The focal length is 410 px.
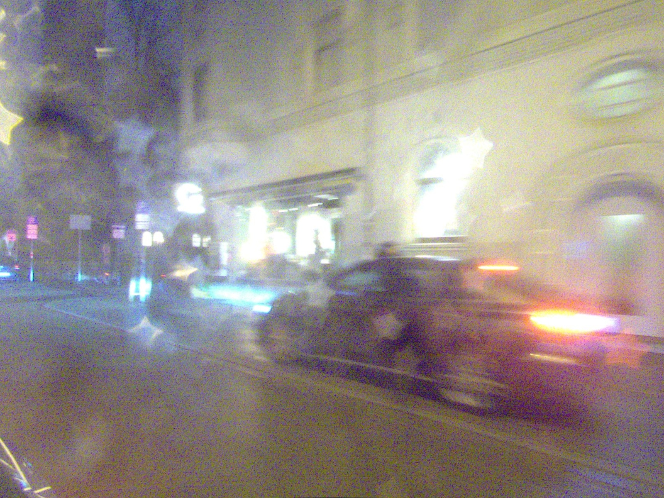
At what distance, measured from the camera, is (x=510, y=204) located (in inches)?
288

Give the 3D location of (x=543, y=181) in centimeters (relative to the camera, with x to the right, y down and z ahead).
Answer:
(359, -112, 698)

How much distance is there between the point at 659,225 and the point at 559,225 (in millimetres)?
1314

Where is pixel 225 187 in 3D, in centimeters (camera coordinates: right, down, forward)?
(-335, -190, 1312)

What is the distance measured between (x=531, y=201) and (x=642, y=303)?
87.7 inches

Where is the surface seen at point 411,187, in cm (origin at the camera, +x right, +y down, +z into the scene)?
(169, -128, 880)

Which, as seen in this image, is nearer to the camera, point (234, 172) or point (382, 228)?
point (382, 228)

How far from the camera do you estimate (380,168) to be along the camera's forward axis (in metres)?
9.25

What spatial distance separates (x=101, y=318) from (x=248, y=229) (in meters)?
4.93

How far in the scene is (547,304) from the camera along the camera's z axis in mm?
3509

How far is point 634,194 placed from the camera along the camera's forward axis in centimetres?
636

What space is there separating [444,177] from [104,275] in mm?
18950

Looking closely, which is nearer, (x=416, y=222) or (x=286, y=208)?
(x=416, y=222)

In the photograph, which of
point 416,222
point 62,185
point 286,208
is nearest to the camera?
point 416,222

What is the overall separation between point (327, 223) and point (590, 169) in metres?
13.4

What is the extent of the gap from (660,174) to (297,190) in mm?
7335

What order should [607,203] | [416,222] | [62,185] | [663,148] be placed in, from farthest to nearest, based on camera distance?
[62,185] → [416,222] → [607,203] → [663,148]

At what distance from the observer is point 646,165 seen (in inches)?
238

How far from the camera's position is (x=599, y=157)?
21.1 ft

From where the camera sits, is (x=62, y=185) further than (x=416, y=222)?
Yes

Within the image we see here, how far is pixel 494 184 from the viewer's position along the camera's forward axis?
7.53 metres

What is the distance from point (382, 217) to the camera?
9.16 metres

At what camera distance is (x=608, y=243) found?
21.7 ft
